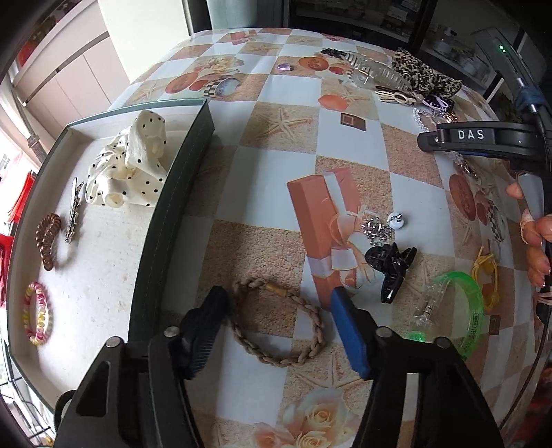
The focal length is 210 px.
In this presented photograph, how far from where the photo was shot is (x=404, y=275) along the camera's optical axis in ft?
0.38

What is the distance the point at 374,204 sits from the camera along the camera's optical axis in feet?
0.48

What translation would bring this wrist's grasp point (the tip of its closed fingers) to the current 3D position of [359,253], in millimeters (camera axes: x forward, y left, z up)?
(3, -54, 23)

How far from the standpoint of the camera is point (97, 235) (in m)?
0.13

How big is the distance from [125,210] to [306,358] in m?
0.17

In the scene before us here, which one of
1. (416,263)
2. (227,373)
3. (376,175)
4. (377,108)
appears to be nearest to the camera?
(227,373)

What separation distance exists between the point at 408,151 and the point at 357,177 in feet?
0.25

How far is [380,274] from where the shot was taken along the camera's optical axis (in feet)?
0.42

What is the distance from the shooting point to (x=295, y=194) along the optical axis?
0.482ft

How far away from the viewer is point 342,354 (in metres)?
0.11

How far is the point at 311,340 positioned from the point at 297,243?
0.201ft

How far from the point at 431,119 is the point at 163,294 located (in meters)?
0.34

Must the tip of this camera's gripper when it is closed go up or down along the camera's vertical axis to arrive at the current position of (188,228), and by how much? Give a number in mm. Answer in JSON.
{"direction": "up", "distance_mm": 40}

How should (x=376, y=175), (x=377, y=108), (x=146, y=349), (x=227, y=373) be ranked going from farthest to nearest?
(x=377, y=108) → (x=376, y=175) → (x=227, y=373) → (x=146, y=349)

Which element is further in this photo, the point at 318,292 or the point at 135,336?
the point at 318,292

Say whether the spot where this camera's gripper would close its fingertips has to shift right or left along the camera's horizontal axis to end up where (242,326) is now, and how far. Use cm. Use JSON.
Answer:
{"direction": "left", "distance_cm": 2.2}

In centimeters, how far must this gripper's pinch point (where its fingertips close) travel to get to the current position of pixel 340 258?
4.5

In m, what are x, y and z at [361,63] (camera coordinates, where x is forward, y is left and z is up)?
(0.182, -0.101, 0.210)

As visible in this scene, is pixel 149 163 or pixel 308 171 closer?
pixel 149 163

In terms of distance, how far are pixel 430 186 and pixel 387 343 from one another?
154 mm

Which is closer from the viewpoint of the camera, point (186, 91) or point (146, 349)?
point (146, 349)

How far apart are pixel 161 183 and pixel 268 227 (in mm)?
78

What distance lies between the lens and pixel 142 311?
3.72 inches

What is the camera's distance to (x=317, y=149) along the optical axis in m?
0.16

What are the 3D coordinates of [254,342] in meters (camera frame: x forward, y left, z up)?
(0.115, 0.014, -0.064)

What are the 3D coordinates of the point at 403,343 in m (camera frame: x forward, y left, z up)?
(0.068, -0.051, -0.044)

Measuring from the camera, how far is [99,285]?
11.5 centimetres
